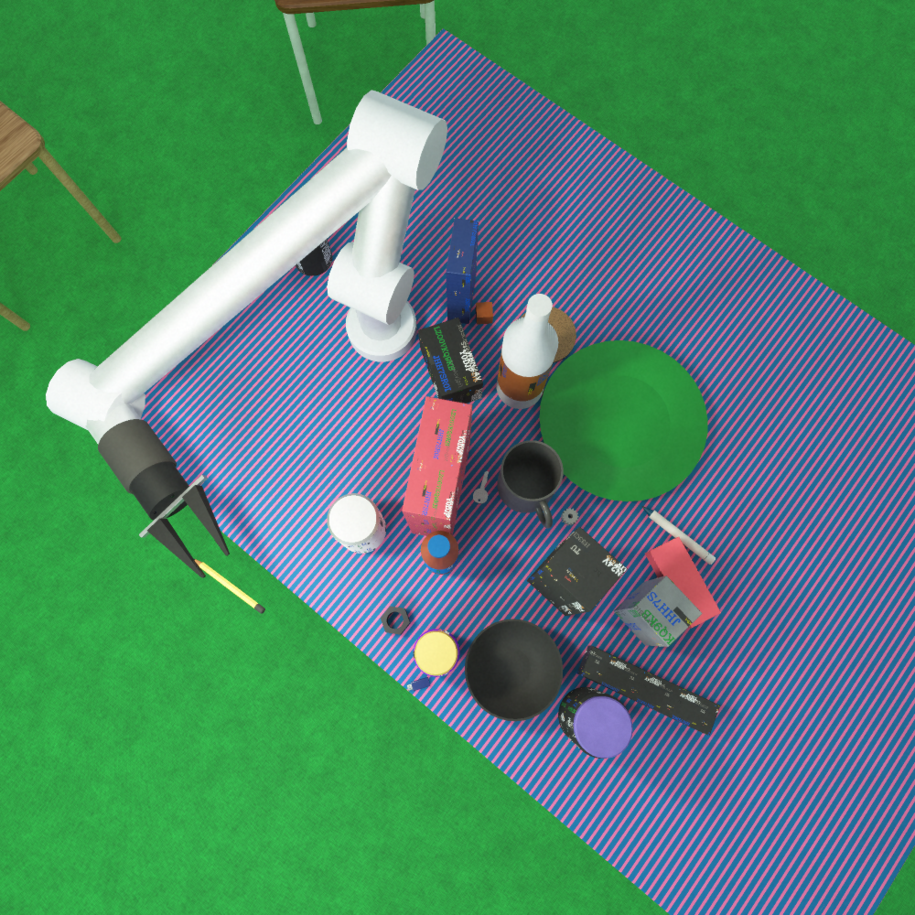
Measured from the camera, the farther of the box at column 438, row 467 and the mug at column 530, row 479 is the mug.
Measured from the camera, the farther of the surface at column 855, row 143 and the can at column 356, row 522 is the surface at column 855, row 143.
The distance between the lens and the gear at column 568, row 520 is 111.3 cm.
